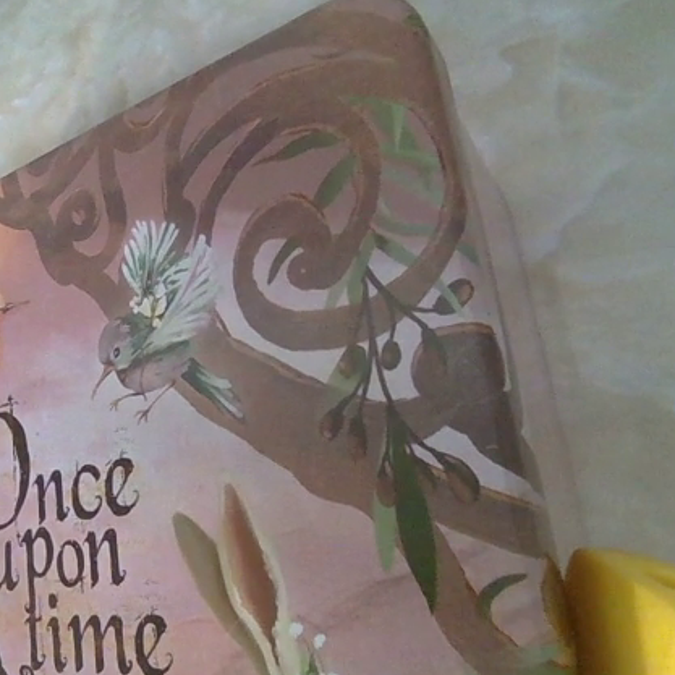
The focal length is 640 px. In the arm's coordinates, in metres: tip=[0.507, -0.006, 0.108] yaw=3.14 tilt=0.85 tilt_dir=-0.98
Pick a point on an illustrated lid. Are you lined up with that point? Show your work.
Illustrated lid: at (212, 371)
Going straight down, the gripper lands at: (276, 578)
Offset right in the image ≈ -0.011 m
Offset up in the image ≈ 0.034 m
Image right, in the arm's axes = (cos(yaw), sin(yaw)) = (cos(3.14), sin(3.14)) = (-1.000, 0.002)
Image up, in the arm's axes = (-sin(yaw), cos(yaw)) = (-0.002, -1.000)
Move = offset right × image right + offset up × image up = -0.011 × (-1.000, 0.002) + 0.034 × (-0.002, -1.000) = (0.011, -0.034) m
Goal = tip + move = (0.507, -0.006) + (0.011, -0.034) = (0.518, -0.040) m
Distance to move = √(0.011² + (-0.034)²) = 0.036 m
Lined up (within 0.02 m)? 0.036 ≥ 0.02, so no
